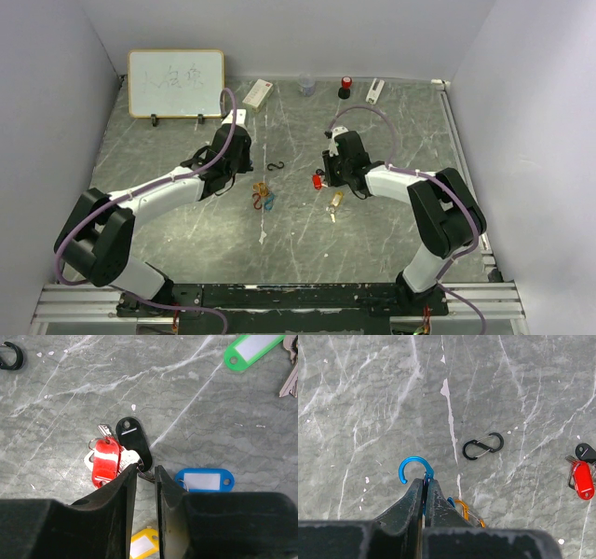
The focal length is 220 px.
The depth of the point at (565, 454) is 28.0 cm.
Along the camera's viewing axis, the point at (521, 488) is 26.4 cm out.
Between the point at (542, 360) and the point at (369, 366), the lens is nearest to the point at (369, 366).
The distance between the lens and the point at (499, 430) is 26.8 cm.
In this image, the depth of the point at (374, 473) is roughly 23.6 cm.
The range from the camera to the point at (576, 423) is 28.8 cm.
